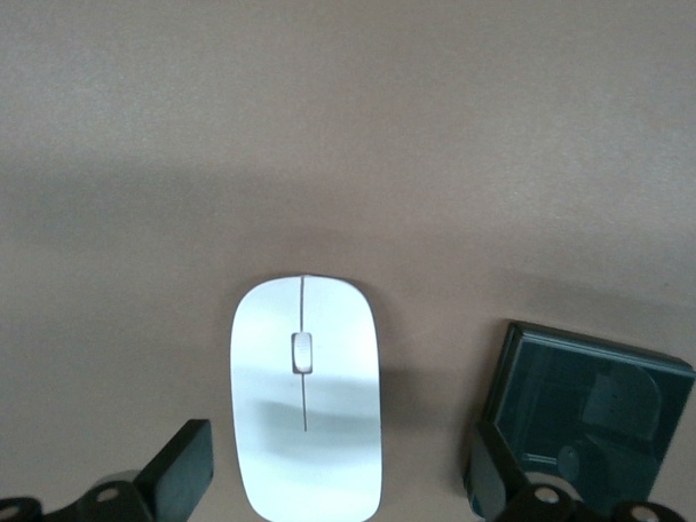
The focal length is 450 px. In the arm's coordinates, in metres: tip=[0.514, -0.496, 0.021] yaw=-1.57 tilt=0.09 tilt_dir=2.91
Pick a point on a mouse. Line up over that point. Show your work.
Mouse: pixel (306, 411)
Spot straight below the gripper: (342, 447)
Gap right in the image ≈ -0.012 m
Gap up in the image ≈ 0.014 m
Image right, in the arm's axes = (cos(yaw), sin(yaw)) = (cos(-1.57), sin(-1.57)) = (0.001, -1.000)
Image up, in the arm's axes = (-sin(yaw), cos(yaw)) = (1.000, 0.001)
Move = gap right * image right + gap up * image up = -0.012 * (0.001, -1.000) + 0.014 * (1.000, 0.001) = (0.014, 0.012) m
New position = tip + move = (0.514, -0.496) + (0.014, 0.012) = (0.528, -0.484) m
Length of the move = sqrt(0.014^2 + 0.012^2) = 0.018 m
Lined up already (within 0.02 m)? 0.018 < 0.02, so yes
